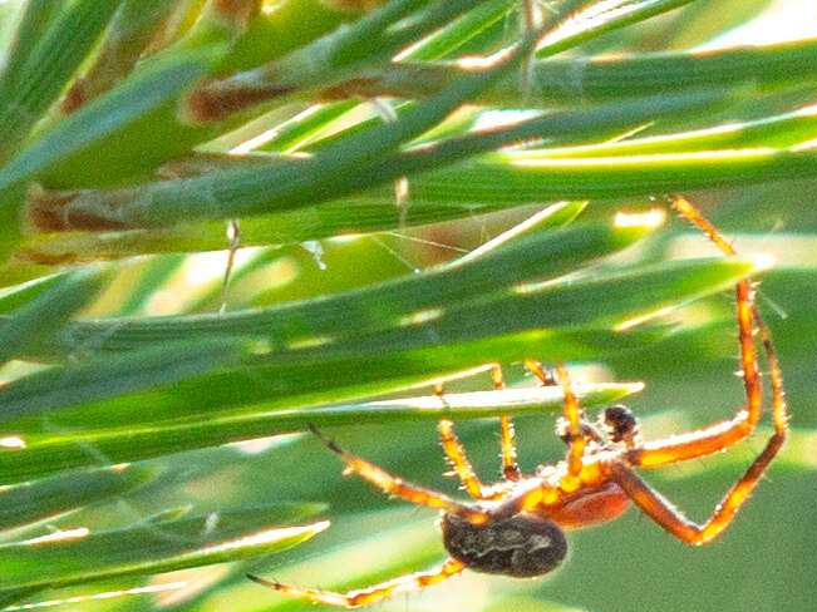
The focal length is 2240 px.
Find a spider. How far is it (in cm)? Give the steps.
Pixel: (579, 478)
Endpoints: (277, 591), (782, 376)
Span in the image = √((782 − 277)² + (591 − 376)²) = 549 px
True span ≈ 1.8 cm
Distance from the camera = focal length × true span / span in the image = 2240 × 1.8 / 549 = 7.3 cm
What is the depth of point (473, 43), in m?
0.05
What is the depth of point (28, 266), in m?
0.05
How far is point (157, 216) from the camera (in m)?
0.04
